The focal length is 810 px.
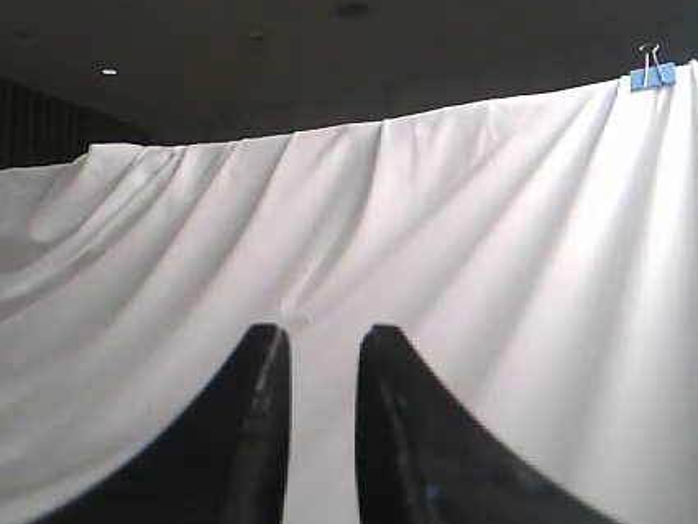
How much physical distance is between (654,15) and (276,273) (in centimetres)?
268.0

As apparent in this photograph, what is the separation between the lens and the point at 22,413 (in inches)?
40.13

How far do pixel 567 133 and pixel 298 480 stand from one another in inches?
19.87

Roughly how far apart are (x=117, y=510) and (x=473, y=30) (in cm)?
340.8

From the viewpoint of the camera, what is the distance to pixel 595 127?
0.94m

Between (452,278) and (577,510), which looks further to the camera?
(452,278)

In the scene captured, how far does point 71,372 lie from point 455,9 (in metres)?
2.51

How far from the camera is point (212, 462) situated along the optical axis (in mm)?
79

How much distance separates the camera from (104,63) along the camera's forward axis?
12.160ft

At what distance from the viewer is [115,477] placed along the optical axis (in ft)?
0.24

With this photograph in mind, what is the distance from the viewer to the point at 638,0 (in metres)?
3.03

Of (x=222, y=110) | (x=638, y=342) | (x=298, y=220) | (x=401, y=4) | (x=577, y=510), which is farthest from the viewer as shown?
(x=222, y=110)

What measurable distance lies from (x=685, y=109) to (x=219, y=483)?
0.96 meters

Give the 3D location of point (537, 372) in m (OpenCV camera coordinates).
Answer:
(0.204, 0.118, 0.902)

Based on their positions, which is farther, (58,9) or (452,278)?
(58,9)

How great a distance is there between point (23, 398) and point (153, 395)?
19.4 cm

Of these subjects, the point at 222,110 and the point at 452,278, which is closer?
the point at 452,278

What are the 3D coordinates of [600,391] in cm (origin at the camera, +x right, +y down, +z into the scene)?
(26.6, 13.6, 89.0)

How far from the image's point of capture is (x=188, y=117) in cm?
435.1

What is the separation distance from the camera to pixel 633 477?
34.02 inches

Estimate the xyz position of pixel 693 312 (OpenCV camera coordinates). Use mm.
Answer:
(365, 52, 891)

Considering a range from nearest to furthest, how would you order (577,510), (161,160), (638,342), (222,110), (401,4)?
(577,510) < (638,342) < (161,160) < (401,4) < (222,110)

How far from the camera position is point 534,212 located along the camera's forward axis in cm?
93.1
